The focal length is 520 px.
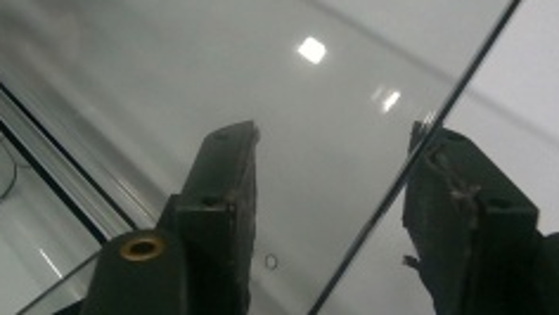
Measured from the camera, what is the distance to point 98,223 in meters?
0.177

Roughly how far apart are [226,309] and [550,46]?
0.700 feet

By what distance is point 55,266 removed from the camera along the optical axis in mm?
167

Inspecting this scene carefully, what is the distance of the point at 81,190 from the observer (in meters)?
0.185

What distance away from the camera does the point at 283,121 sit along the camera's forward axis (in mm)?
206

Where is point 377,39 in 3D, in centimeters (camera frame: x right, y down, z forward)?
(4.5, -5.5, 23.5)

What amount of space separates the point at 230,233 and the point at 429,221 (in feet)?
0.121

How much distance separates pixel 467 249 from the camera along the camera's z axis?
0.249 ft

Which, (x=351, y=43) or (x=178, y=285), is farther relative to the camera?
(x=351, y=43)

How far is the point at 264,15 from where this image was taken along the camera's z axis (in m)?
0.247

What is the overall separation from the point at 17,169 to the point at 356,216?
12.5 centimetres

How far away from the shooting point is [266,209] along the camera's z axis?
18.1 cm

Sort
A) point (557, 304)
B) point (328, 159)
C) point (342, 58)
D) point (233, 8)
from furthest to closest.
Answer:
point (233, 8), point (342, 58), point (328, 159), point (557, 304)

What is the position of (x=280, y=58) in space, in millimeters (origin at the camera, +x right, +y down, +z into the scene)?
(1, -44, 228)

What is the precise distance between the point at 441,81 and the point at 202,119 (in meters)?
0.102

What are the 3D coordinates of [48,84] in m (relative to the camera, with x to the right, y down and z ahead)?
(-0.099, -0.032, 0.220)

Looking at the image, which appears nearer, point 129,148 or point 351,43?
point 129,148

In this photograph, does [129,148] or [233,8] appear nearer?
[129,148]

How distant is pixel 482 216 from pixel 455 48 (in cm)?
17.4

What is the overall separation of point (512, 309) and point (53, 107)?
191 mm

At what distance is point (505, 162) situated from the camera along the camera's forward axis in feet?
0.629

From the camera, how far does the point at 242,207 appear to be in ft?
0.275

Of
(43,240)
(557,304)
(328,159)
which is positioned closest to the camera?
(557,304)
